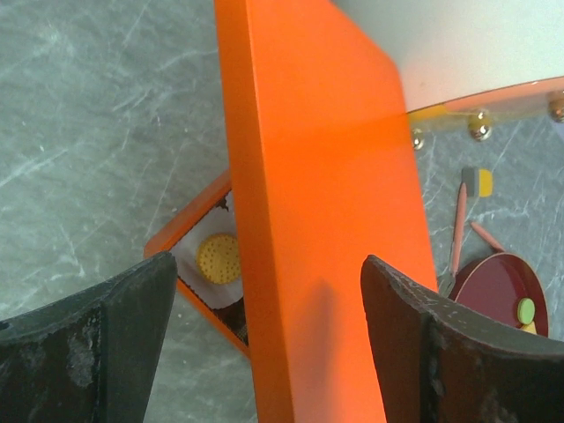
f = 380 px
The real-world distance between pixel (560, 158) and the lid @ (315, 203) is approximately 80 centimeters.
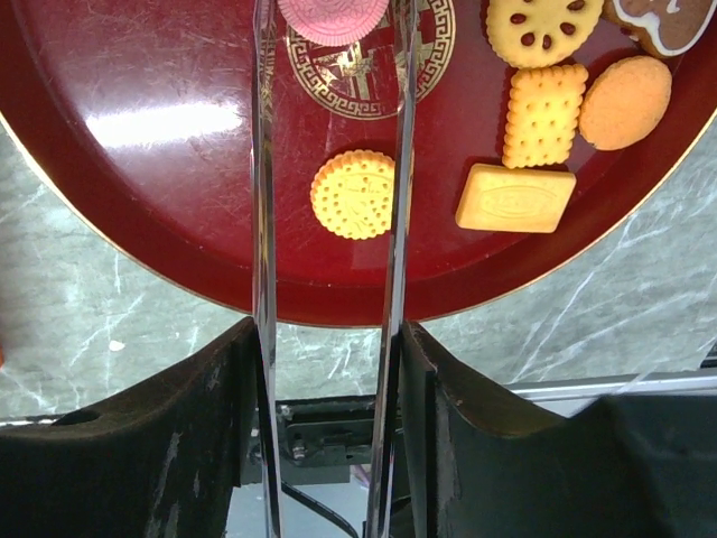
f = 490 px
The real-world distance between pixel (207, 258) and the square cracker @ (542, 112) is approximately 18 centimeters.
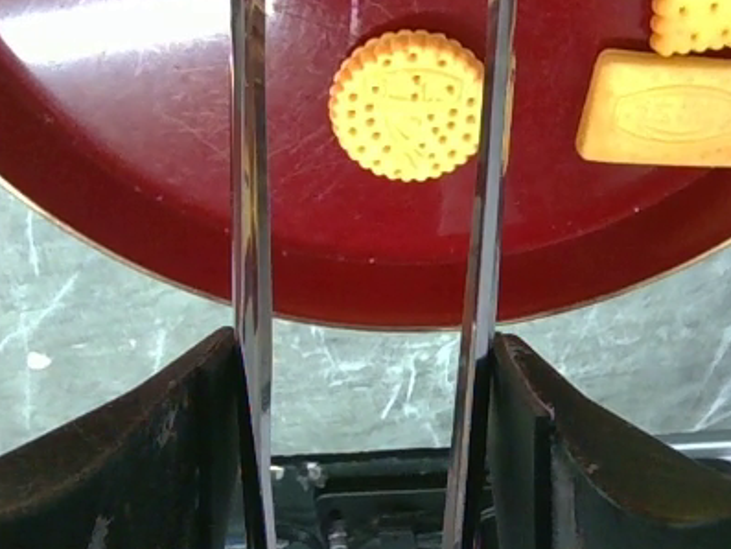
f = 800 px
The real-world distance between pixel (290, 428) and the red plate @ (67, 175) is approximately 16 centimeters.
